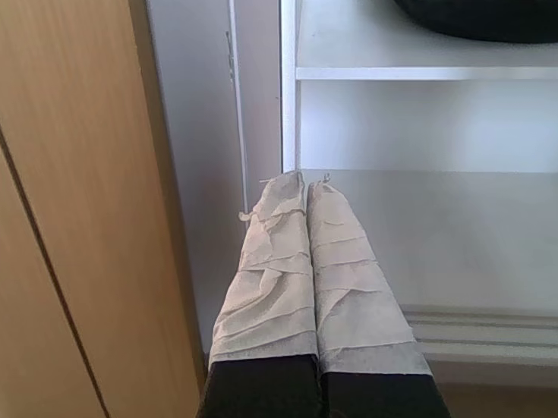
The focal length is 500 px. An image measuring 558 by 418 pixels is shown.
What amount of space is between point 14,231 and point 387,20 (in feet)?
2.10

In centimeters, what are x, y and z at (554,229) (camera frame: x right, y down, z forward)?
(55.8, 4.2, 102.3)

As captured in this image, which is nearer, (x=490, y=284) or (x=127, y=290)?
(x=127, y=290)

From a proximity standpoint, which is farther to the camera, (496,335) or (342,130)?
(342,130)

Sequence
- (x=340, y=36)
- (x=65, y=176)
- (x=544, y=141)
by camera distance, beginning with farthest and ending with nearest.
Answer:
(x=544, y=141)
(x=340, y=36)
(x=65, y=176)

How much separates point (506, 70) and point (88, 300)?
591 millimetres

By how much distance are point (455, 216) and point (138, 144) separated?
80.3cm

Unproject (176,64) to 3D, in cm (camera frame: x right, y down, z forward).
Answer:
(-11.0, -15.5, 52.6)

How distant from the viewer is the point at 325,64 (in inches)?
26.39

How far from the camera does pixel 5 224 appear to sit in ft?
1.60

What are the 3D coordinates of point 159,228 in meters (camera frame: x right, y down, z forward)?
(-0.121, 0.020, 0.495)

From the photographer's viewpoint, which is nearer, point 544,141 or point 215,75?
point 215,75

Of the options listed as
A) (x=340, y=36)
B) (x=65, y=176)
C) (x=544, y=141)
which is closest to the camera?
(x=65, y=176)

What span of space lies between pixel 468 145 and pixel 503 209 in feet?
0.56

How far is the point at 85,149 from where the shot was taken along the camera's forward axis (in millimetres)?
450

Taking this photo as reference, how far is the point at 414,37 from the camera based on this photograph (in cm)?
73.9

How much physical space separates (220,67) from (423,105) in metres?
0.70

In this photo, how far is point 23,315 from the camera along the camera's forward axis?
553 millimetres

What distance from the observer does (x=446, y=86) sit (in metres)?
1.08

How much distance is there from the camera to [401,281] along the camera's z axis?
0.93 m

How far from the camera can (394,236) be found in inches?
40.32

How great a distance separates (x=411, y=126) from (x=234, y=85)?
27.14 inches

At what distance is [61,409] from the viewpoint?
0.66 metres
